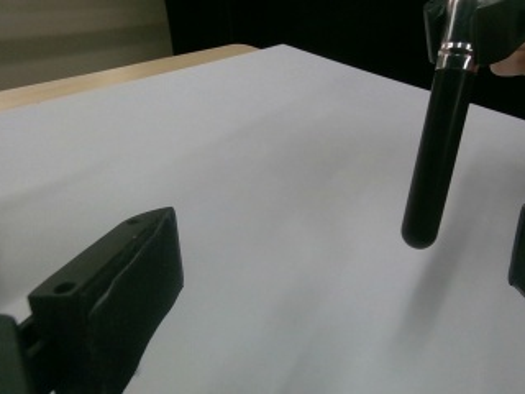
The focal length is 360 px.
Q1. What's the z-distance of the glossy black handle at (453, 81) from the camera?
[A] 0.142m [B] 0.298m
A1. A

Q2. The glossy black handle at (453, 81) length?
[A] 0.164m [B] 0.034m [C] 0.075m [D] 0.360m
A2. C

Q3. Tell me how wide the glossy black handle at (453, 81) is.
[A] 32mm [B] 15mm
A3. B

